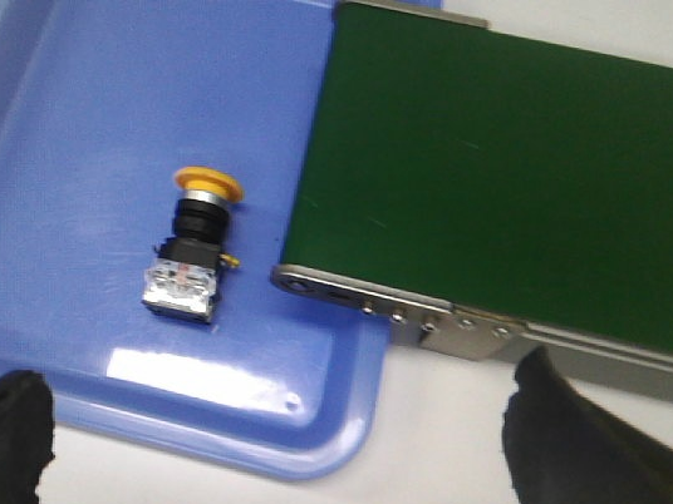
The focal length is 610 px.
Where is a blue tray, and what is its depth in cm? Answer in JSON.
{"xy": [37, 151], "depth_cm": 36.1}
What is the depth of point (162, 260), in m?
0.311
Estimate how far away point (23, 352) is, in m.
0.323
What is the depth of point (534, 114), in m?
0.303
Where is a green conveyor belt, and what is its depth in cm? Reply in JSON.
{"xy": [489, 174], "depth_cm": 29.1}
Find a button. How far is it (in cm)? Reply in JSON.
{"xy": [190, 246], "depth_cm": 31.2}
